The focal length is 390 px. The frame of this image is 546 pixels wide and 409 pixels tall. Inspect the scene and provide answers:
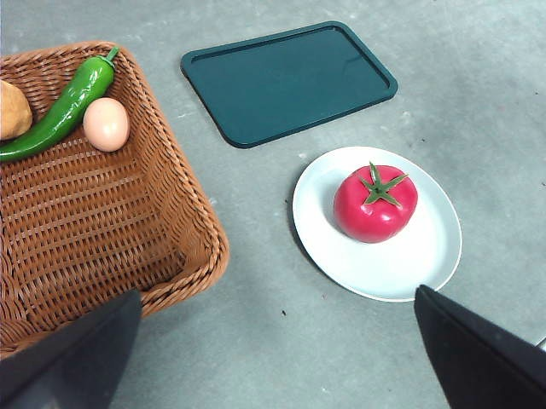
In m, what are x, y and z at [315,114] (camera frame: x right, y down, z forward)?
(0.046, -0.116, 0.498)

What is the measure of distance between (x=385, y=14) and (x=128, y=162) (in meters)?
0.501

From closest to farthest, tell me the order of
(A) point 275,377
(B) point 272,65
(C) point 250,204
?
(A) point 275,377, (C) point 250,204, (B) point 272,65

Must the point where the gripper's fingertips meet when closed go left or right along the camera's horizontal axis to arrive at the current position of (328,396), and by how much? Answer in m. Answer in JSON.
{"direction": "right", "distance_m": 0.041}

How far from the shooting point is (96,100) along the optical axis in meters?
0.388

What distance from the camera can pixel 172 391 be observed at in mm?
315

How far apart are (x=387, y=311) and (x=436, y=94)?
1.143ft

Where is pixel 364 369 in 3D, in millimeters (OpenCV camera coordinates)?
(77, 149, 351)

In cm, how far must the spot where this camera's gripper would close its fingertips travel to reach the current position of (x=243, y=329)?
24.4

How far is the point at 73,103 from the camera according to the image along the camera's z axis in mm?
384

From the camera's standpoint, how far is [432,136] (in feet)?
1.713

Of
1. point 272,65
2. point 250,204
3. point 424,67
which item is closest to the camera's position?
point 250,204

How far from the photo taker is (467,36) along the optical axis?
66.4 cm

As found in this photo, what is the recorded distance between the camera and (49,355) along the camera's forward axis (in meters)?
0.083

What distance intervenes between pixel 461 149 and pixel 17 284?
52.1 centimetres

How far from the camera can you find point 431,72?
0.594 m

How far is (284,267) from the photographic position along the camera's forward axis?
0.388 metres

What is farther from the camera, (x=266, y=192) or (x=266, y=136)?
(x=266, y=136)

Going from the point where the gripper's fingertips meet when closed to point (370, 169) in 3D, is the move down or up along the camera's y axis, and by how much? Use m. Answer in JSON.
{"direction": "up", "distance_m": 0.065}

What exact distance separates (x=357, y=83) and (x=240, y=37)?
0.179 meters

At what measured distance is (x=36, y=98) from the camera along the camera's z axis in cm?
40.7

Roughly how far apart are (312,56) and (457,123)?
22.5 cm

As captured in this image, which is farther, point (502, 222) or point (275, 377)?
point (502, 222)

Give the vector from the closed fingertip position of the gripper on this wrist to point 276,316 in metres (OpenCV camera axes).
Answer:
(-0.004, 0.075, 0.238)

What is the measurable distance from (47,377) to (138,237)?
0.300 meters

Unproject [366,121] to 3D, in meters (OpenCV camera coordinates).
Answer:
(0.115, -0.111, 0.516)

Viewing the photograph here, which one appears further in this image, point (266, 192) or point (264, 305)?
point (266, 192)
